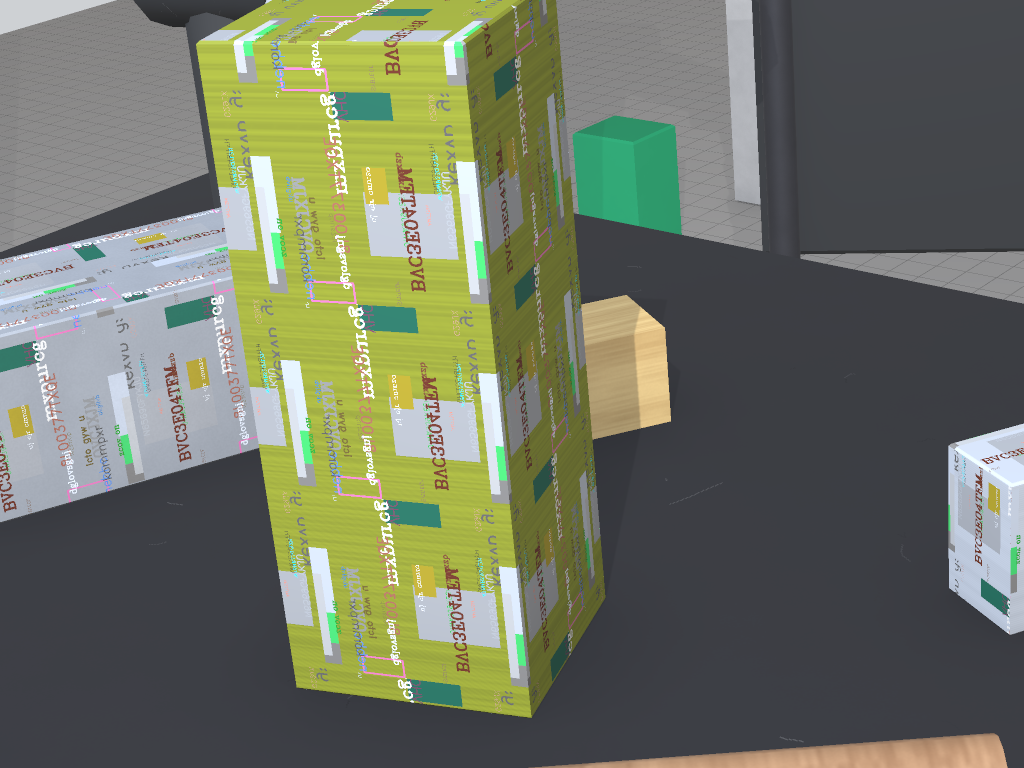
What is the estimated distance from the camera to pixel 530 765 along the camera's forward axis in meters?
0.550

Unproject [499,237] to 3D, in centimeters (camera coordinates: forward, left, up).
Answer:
(52.3, 0.3, 3.8)

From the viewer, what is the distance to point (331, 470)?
559 mm

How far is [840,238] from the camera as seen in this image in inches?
71.46

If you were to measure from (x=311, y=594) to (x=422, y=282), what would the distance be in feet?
0.356

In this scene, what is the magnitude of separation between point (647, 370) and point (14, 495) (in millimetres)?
229

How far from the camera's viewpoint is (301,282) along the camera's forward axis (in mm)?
536

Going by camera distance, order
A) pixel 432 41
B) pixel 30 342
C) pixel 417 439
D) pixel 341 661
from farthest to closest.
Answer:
pixel 30 342, pixel 341 661, pixel 417 439, pixel 432 41

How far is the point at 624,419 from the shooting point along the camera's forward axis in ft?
2.409

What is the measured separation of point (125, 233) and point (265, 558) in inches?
6.69

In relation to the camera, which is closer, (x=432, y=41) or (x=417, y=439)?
(x=432, y=41)

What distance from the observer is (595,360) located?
721mm

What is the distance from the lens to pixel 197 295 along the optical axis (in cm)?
71.9

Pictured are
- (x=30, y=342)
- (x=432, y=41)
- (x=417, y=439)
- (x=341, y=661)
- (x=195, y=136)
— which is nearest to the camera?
(x=432, y=41)

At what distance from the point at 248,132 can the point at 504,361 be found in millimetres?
89

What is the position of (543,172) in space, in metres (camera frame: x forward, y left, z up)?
(0.551, -0.009, 0.057)

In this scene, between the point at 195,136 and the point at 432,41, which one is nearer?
the point at 432,41

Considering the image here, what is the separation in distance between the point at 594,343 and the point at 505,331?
0.190 m

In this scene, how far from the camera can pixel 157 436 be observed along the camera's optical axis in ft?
2.395

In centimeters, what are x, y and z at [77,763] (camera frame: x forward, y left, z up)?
(57.1, 12.2, -10.7)

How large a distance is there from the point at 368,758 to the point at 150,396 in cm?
21.1

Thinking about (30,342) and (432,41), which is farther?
(30,342)

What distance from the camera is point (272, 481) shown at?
1.861ft
